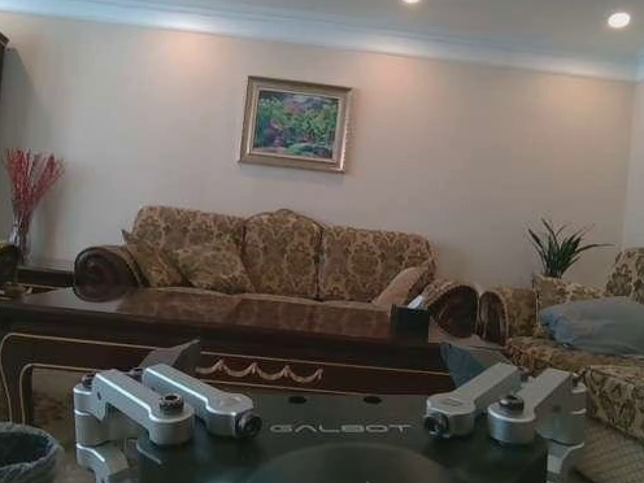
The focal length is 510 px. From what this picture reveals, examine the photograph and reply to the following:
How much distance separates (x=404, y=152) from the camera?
385.3 cm

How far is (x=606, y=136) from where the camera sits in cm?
401.7

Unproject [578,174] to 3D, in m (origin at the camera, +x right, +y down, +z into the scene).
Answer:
(1.969, -0.515, 3.979)

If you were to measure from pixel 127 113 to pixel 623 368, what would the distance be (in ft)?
11.130

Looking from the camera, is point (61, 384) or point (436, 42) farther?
point (436, 42)

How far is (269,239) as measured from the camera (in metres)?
3.467

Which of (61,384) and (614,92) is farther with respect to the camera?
(614,92)

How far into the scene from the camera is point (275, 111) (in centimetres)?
375.9

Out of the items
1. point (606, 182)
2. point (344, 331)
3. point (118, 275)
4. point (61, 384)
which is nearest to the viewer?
point (344, 331)

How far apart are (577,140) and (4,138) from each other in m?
4.302

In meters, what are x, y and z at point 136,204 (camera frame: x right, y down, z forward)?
(-1.357, -0.271, 3.663)

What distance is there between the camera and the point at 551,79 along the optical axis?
3982 mm

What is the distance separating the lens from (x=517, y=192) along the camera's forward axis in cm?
392.6

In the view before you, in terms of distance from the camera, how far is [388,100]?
384.9cm

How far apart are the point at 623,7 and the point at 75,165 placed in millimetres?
3888

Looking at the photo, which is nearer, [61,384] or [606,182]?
[61,384]

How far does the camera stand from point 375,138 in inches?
150.99

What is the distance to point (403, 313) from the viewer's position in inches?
75.23

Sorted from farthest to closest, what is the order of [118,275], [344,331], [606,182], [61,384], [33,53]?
[606,182], [33,53], [118,275], [61,384], [344,331]

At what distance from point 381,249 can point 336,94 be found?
1.234 meters

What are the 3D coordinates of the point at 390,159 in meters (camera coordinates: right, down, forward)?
(0.509, -0.620, 3.841)

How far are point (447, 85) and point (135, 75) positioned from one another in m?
2.340

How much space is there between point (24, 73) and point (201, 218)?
1.751 metres
